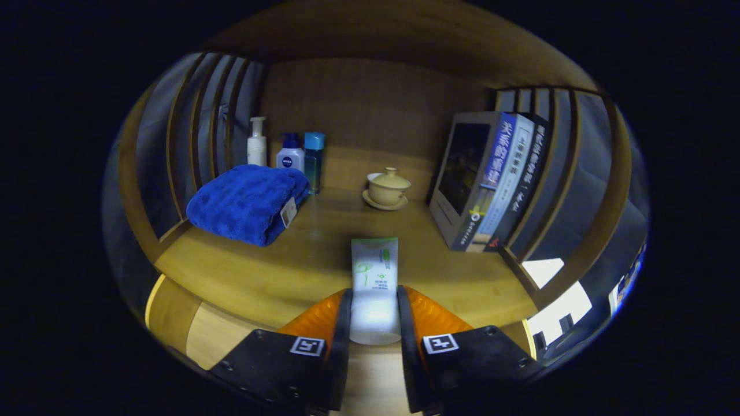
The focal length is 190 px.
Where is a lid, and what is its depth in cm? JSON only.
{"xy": [386, 179], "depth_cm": 35.5}
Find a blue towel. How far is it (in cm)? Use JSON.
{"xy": [235, 207], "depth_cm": 21.5}
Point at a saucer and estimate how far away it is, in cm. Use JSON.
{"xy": [373, 204], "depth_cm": 37.6}
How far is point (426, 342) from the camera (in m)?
0.062
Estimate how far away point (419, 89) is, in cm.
32.9
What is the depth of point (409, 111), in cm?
36.1
